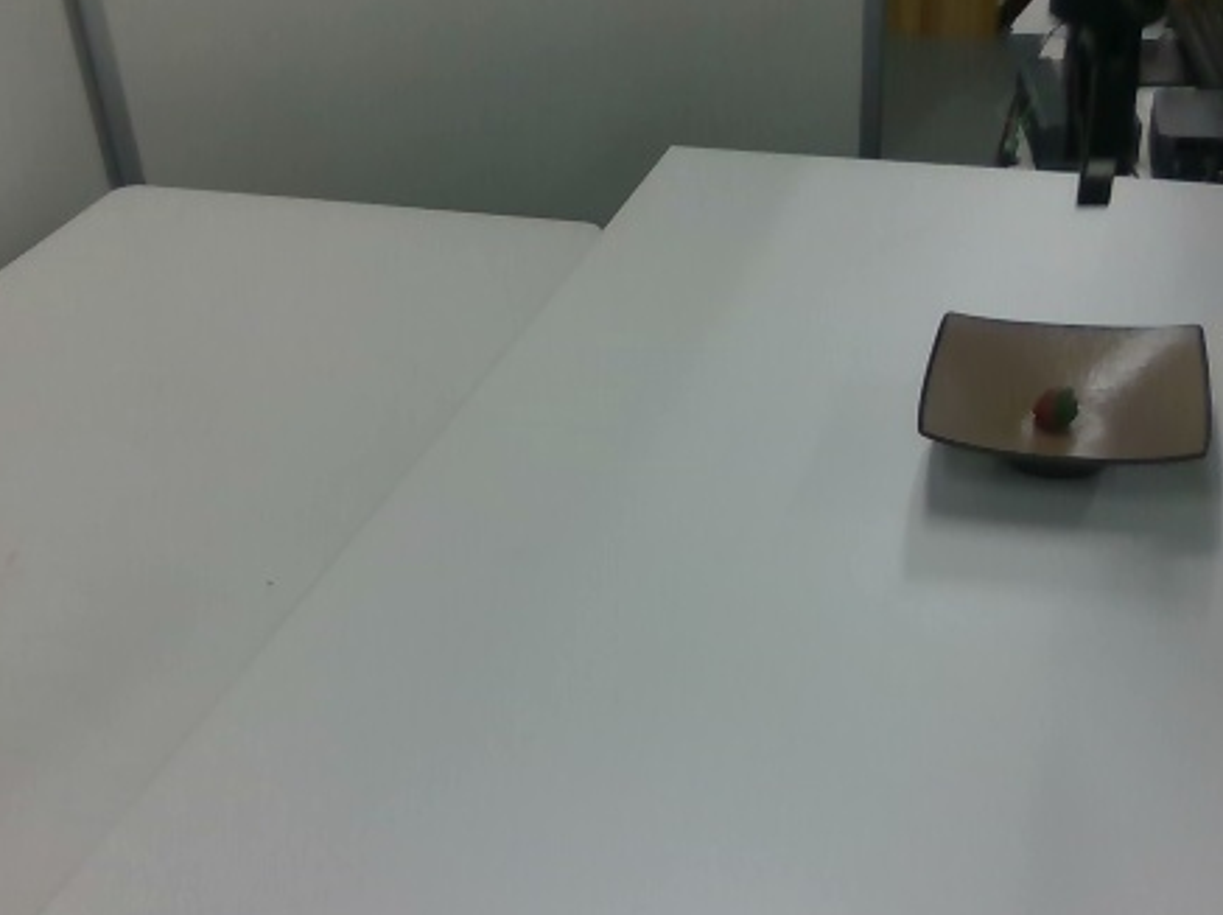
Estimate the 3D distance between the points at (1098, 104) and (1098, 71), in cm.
3.2
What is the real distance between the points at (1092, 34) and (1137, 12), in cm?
3.0
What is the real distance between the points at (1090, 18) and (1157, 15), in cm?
4.5
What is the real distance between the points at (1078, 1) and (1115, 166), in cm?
10.8
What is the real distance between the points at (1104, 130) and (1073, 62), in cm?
8.3
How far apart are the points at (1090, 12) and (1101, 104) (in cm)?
6.0
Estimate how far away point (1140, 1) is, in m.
1.09
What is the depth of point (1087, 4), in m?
1.10
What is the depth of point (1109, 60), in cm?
111.4
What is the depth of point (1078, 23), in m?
1.11
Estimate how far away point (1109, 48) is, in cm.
111.0
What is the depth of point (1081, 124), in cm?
114.0
